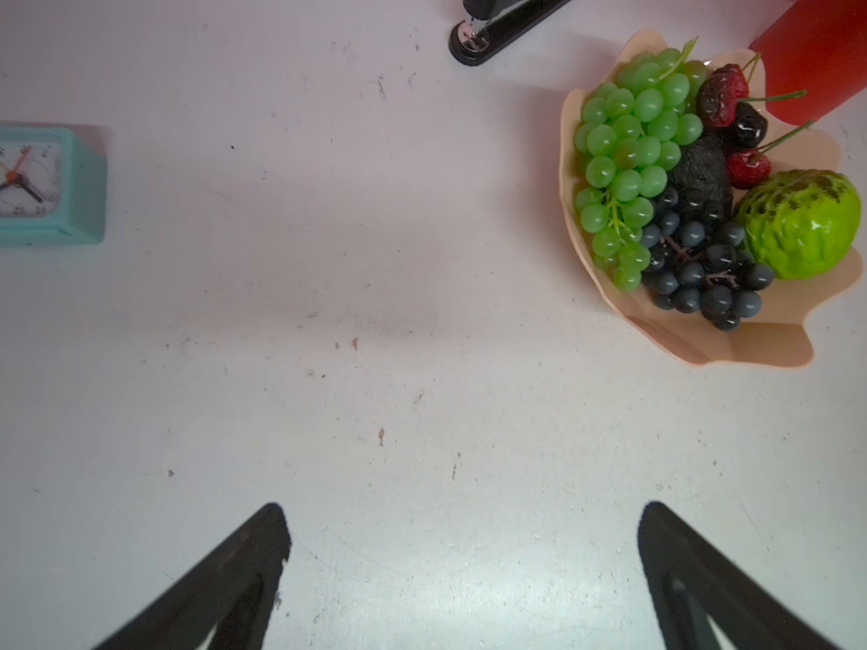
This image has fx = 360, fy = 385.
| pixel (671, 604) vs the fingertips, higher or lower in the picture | lower |
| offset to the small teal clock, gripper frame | 247 millimeters left, 60 millimeters up and 170 millimeters forward |
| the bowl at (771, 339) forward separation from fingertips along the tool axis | 169 millimeters |
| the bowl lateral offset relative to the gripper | 231 millimeters right |
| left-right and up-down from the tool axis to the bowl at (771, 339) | 231 millimeters right and 45 millimeters down |
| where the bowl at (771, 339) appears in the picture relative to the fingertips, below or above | above |
